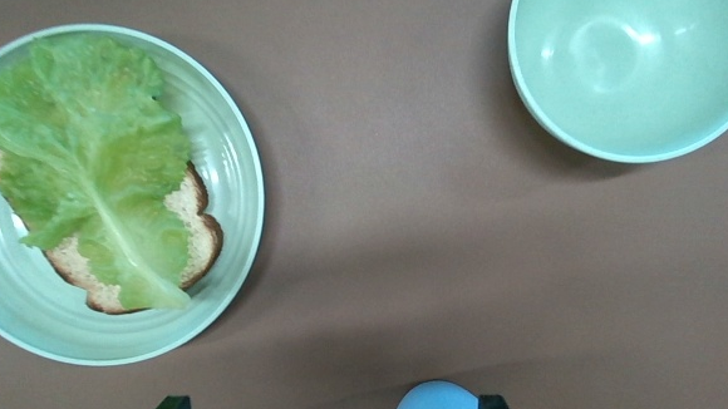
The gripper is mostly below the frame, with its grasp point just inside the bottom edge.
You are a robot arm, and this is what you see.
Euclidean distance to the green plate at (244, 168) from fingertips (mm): 173
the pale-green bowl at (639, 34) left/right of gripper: right
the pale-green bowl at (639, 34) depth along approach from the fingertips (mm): 134
